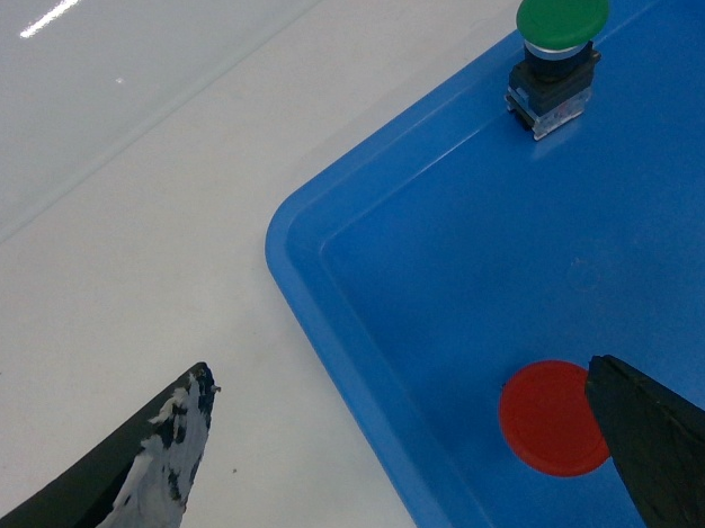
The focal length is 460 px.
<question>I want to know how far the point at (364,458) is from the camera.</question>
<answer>23.8 cm or so.</answer>
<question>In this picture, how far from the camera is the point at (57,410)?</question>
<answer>Roughly 30.4 cm from the viewpoint.</answer>
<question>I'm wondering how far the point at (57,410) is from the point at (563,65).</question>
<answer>About 36.2 cm.</answer>
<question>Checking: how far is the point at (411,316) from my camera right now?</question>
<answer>Maybe 25.3 cm.</answer>
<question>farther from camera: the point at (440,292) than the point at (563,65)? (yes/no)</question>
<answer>yes</answer>
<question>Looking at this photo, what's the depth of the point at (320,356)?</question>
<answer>The point at (320,356) sits about 23.1 cm away.</answer>
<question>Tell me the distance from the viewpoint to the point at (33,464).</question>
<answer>Looks like 29.5 cm.</answer>
